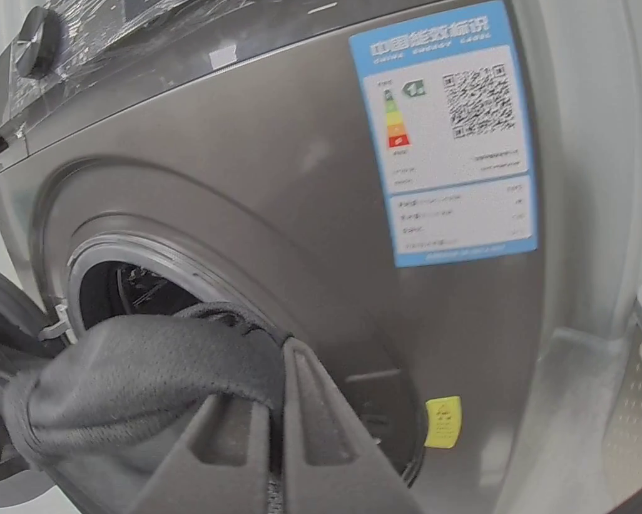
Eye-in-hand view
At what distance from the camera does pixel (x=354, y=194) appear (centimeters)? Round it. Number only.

15

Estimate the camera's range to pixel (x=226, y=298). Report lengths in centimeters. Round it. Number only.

22

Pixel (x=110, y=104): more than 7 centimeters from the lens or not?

Yes

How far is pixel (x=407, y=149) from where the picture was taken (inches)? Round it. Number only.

5

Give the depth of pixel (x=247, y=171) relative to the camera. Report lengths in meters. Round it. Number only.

0.16

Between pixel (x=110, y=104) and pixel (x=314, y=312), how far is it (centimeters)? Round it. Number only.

19

